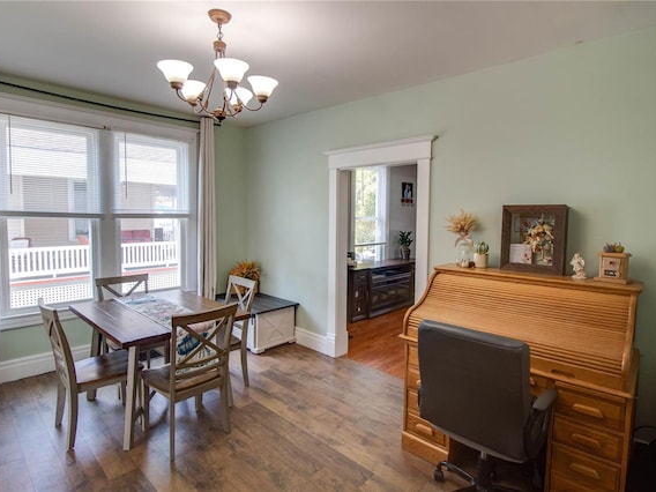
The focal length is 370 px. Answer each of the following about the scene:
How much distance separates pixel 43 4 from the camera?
203cm

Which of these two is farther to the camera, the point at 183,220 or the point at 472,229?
the point at 183,220

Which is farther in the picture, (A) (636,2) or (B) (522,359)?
(A) (636,2)

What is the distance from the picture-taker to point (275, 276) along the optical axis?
4607 mm

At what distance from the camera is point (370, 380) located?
3399mm

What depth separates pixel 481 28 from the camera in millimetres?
2161

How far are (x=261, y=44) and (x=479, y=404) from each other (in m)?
2.46

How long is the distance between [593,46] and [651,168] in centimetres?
85

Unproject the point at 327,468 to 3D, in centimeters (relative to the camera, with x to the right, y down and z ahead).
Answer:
(0, 133, 221)

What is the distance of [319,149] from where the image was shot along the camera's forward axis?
3997 millimetres

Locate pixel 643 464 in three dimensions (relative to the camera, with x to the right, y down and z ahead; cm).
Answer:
(173, 120, 198)

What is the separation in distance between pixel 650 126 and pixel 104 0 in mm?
3121

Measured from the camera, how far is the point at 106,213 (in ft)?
12.3

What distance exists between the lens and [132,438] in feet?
7.85

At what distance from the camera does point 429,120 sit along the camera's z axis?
3.09 meters

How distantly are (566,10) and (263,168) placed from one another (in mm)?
3404

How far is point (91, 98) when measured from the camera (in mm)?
3588

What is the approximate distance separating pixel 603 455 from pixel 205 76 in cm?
355

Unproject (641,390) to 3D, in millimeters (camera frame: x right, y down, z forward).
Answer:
(1923, 889, 2221)

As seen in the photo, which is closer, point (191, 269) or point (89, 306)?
point (89, 306)

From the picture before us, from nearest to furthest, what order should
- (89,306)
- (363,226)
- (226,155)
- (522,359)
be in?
(522,359) < (89,306) < (226,155) < (363,226)

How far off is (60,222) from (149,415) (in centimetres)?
206

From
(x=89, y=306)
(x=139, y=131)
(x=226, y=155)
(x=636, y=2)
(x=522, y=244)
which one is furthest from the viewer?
(x=226, y=155)
